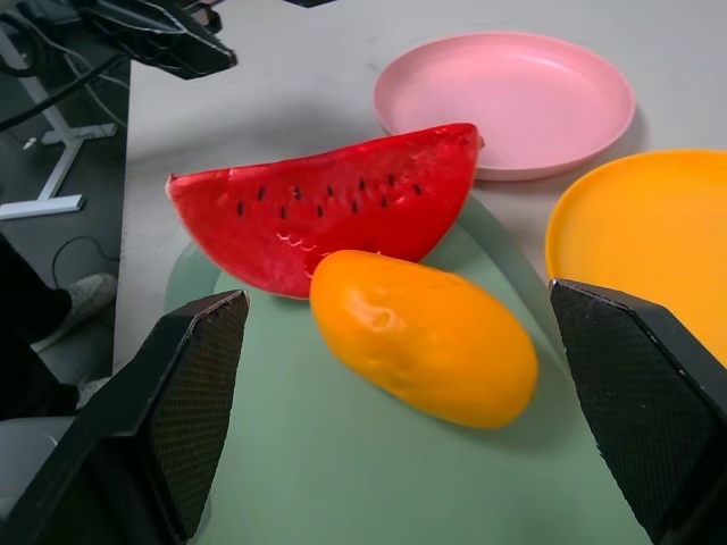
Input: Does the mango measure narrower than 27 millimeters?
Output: Nope.
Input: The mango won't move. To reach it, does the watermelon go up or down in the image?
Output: Down.
